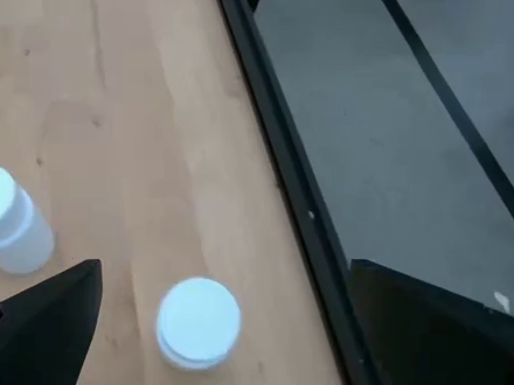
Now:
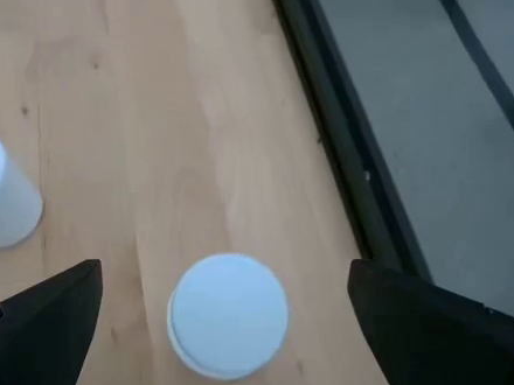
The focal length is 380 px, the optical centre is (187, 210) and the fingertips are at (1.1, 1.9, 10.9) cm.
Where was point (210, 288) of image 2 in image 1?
[186, 302]
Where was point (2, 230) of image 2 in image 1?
[27, 260]
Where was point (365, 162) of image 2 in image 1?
[309, 204]
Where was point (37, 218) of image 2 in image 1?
[51, 250]
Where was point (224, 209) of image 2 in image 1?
[201, 243]
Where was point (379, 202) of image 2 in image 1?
[320, 236]
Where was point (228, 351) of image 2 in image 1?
[199, 348]
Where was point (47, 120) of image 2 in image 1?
[57, 169]
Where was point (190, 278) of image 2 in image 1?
[172, 296]
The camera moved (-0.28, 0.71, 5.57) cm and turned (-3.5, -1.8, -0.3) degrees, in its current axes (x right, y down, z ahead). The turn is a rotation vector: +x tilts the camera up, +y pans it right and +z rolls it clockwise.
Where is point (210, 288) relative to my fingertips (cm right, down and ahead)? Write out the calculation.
Same point in image 1: (186, 302)
Lens distortion: small
Without the rotation = (186, 302) rotated by (3.5, 1.8, 0.3) degrees = (197, 278)
Parallax in x = 197 − 210 = -13 px
Pixels from centre = 197 − 187 = 10 px
Depth = (focal length × move right − pixels from centre × move ahead) ÷ parallax = (380 × (-0.28) − 10 × 5.57) ÷ (-13) = (-106.4 − 55.7) ÷ (-13) = -162.1 ÷ (-13) = 12.5 cm
Right of the camera = (x − centre x) × depth ÷ focal length = (210 − 187) × 12.5 ÷ 380 = 0.8 cm
Down from the camera = (y − centre y) × depth ÷ focal length = (288 − 210) × 12.5 ÷ 380 = 2.6 cm
Offset = (right, down, depth) − fingertips = (0.8, 2.6, 12.5) − (1.1, 1.9, 10.9) = (-0.3, 0.7, 1.6) cm
Would closing now pinch that exact spot? maybe
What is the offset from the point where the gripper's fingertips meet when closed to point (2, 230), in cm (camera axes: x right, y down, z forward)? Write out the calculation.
Same point in image 1: (27, 260)
Lens distortion: small
Without the rotation = (27, 260) rotated by (3.5, 1.8, 0.3) degrees = (42, 235)
Parallax in x = 42 − 2 = 40 px
Pixels from centre = 42 − 187 = -145 px
Depth = (focal length × move right − pixels from centre × move ahead) ÷ parallax = (380 × (-0.28) − (-145) × 5.57) ÷ 40 = (-106.4 − (-807.65)) ÷ 40 = 701.25 ÷ 40 = 17.5 cm
Right of the camera = (x − centre x) × depth ÷ focal length = (2 − 187) × 17.5 ÷ 380 = -8.5 cm
Down from the camera = (y − centre y) × depth ÷ focal length = (230 − 210) × 17.5 ÷ 380 = 0.9 cm
Offset = (right, down, depth) − fingertips = (-8.5, 0.9, 17.5) − (1.1, 1.9, 10.9) = (-9.6, -1.0, 6.6) cm
Would closing now pinch that exact spot? no
